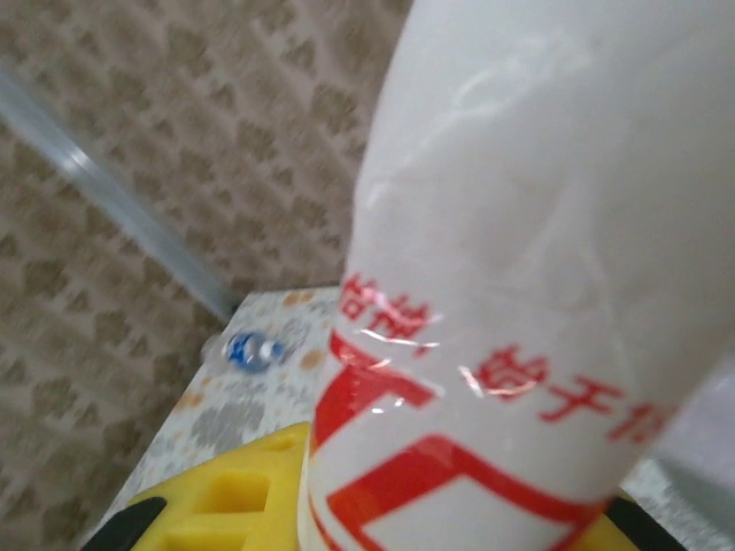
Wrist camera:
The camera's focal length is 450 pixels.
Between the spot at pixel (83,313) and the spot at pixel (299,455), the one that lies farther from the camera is the spot at pixel (83,313).
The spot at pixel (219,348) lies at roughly 76.5 cm from the camera.
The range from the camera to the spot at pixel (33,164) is 72.7 cm.
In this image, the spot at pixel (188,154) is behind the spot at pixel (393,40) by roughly 23.3 cm.
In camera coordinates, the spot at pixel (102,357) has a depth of 78.3 cm.
